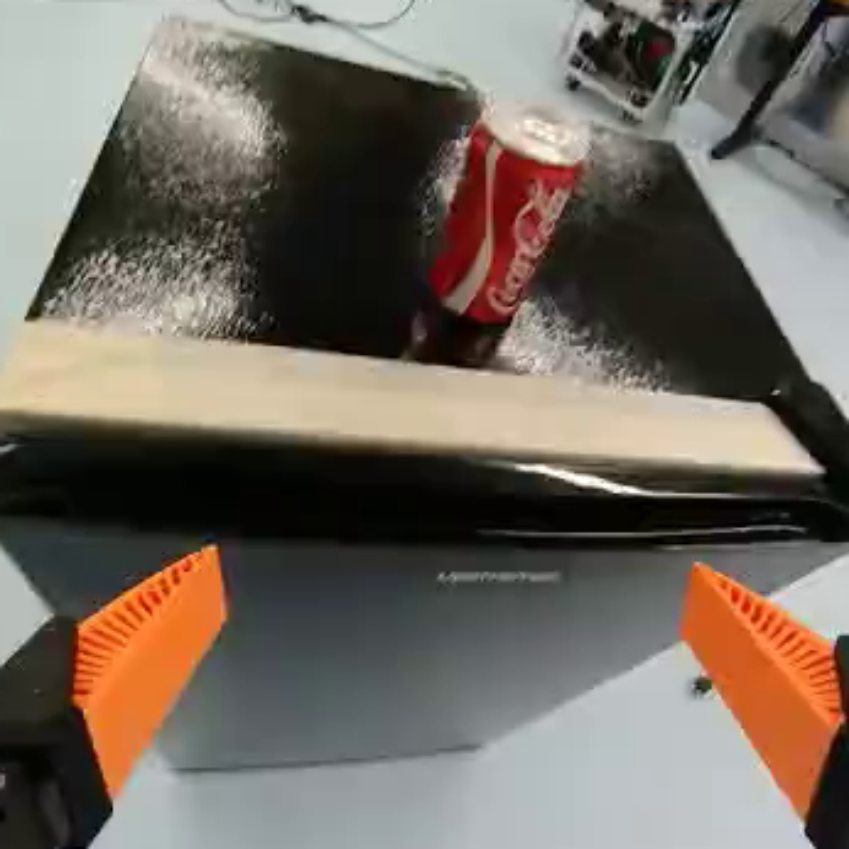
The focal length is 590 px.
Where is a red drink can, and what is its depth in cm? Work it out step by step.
Location: (504, 226)
Edges: (454, 365), (537, 116)
Size in pixels = sqrt((537 - 454)^2 + (365 - 116)^2) = 262 px
True size ≈ 13.4 cm
Depth = focal length * true size / size in pixels = 590 * 13.4 / 262 = 30.2 cm
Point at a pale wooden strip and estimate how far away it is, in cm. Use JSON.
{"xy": [388, 398], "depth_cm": 30.8}
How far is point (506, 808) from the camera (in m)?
0.943
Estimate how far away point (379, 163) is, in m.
0.440
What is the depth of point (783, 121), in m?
2.939
